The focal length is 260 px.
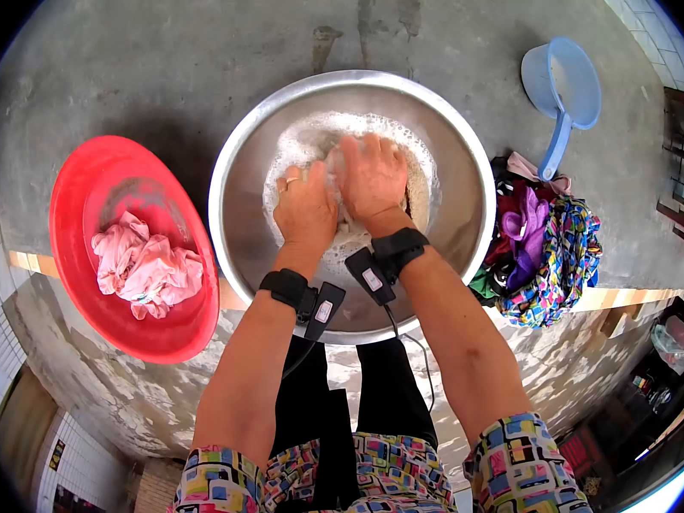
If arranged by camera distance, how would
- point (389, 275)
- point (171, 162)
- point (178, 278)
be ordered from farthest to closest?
point (178, 278) > point (171, 162) > point (389, 275)

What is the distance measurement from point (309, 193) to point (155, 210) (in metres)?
0.249

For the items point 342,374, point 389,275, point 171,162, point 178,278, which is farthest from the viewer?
point 342,374

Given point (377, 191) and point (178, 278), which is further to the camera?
point (178, 278)

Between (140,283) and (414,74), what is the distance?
0.513 meters

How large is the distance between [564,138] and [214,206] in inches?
18.79

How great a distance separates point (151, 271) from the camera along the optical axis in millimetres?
327

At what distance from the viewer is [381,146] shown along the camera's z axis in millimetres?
306

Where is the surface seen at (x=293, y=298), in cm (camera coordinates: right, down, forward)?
(-5.2, 4.4, 27.5)

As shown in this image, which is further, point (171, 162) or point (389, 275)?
point (171, 162)

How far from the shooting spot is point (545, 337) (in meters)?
1.238

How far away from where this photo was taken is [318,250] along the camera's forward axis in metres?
0.304

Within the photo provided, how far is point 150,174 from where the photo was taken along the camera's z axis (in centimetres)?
23.5

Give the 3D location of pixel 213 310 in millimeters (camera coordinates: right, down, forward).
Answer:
(-171, 71, 312)

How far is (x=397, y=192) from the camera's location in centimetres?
31.9

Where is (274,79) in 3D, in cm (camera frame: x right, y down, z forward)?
(-9.4, -24.4, 29.2)

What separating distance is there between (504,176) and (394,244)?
0.242m

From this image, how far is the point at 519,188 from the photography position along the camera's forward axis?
32.9 cm

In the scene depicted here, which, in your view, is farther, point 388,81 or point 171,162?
point 171,162

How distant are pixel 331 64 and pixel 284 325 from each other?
33.9 cm

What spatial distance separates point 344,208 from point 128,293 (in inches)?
14.49

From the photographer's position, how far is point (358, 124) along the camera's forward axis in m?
0.305

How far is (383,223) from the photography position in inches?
11.41
